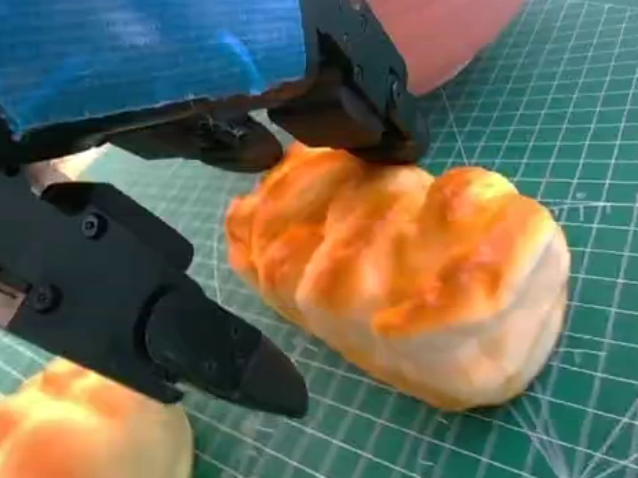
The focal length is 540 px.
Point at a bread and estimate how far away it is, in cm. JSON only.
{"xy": [416, 276], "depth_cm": 12.6}
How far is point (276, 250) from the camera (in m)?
0.153
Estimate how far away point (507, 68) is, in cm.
25.0
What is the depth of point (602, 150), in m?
0.186
